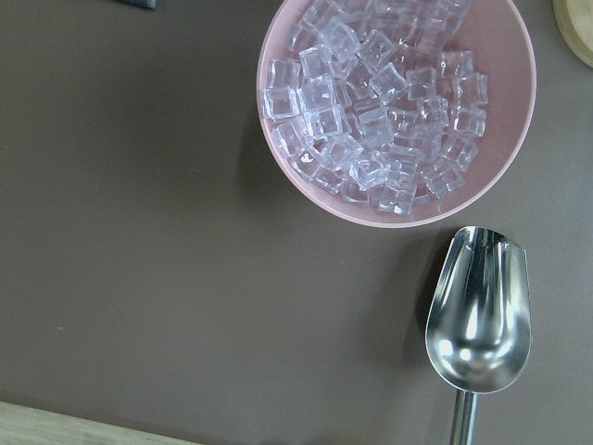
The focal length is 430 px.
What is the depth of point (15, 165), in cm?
40.5
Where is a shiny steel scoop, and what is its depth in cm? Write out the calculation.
Position in the image: (478, 326)
Edges: (425, 337), (530, 331)
Size in the image = sqrt((530 - 425)^2 + (337 - 331)^2) = 105 px
Actual size ≈ 9.8 cm
Distance from the camera = focal length * actual size / size in the image = 430 * 9.8 / 105 = 40.1 cm
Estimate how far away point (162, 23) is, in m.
0.391
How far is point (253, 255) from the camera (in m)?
0.417
